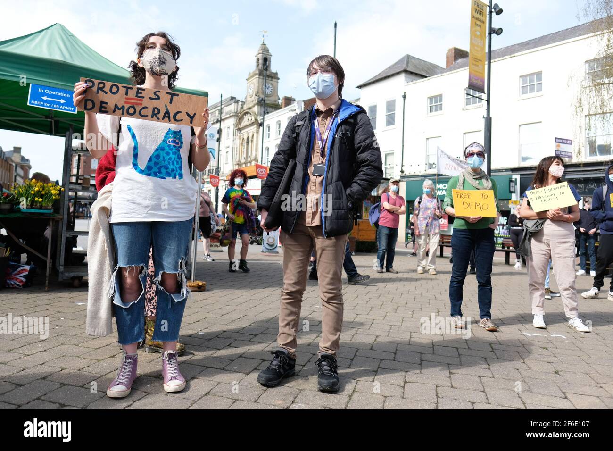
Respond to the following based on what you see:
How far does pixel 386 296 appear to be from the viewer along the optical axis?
6.66 m

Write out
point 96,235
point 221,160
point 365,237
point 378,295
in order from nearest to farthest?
point 96,235
point 378,295
point 365,237
point 221,160

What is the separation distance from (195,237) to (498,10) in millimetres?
15629

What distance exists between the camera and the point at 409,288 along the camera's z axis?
7664mm

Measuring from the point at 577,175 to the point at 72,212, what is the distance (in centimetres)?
2157

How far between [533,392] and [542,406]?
0.25m

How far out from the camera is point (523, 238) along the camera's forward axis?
5.24 m

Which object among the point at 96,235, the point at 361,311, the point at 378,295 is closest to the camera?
the point at 96,235

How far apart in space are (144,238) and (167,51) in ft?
4.12

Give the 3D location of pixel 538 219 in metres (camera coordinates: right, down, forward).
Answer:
(2.71, -0.07, 5.07)

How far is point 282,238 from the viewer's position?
3.15 meters

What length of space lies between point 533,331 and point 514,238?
417cm

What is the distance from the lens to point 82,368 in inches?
119

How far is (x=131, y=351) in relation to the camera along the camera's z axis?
9.10 ft

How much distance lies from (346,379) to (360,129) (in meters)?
1.75

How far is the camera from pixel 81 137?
7301 mm

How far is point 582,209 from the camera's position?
9.98 metres

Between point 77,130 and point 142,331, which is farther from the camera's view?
point 77,130

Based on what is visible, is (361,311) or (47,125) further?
(47,125)

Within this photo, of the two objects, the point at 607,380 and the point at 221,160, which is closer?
the point at 607,380

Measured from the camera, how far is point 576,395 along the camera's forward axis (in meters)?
2.88

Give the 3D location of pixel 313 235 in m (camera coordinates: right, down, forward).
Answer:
(0.05, 0.07, 3.07)

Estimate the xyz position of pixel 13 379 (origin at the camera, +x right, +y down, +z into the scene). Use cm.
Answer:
(-185, 98, 275)
